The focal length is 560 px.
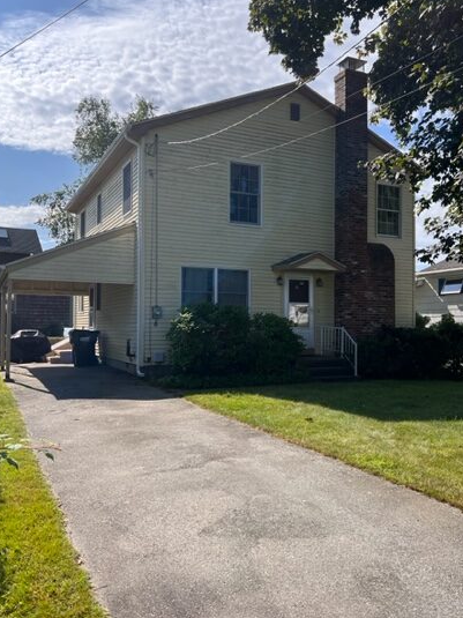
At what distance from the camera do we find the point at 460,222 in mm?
6866

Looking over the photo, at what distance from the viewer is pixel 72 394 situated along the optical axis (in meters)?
11.8

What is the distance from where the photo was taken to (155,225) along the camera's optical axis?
14275 mm

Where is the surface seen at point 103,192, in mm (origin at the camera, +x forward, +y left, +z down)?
(18903, 4315, -3932)

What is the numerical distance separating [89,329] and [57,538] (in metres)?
15.6

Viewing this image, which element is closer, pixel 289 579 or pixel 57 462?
pixel 289 579

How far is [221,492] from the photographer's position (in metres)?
5.29

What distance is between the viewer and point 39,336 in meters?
21.3

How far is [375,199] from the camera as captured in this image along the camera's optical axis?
1688 cm

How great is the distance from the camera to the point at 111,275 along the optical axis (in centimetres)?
1427

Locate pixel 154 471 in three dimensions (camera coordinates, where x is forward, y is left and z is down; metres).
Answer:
(6.01, 0.83, 1.74)

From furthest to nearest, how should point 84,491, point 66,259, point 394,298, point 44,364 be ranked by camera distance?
point 44,364
point 394,298
point 66,259
point 84,491

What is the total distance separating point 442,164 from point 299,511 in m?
5.44

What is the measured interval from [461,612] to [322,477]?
2.59 metres

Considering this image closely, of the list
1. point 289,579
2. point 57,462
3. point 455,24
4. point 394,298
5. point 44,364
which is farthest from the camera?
point 44,364

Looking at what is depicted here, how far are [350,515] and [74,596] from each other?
236cm

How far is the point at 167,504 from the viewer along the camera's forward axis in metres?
4.99

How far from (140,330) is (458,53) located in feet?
30.3

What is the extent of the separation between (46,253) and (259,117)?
6905 millimetres

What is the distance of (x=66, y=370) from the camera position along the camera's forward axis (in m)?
16.8

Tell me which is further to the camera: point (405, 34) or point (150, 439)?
point (405, 34)

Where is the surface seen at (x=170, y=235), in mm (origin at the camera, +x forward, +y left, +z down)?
(14470, 1580, -1912)
